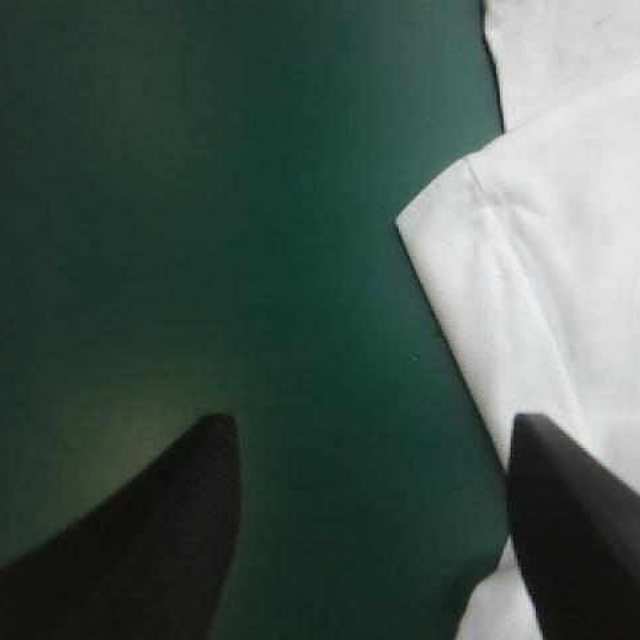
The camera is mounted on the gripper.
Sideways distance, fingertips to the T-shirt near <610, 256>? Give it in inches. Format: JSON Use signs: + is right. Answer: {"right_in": 3.8}
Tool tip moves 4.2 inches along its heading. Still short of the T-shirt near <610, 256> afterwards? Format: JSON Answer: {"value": true}
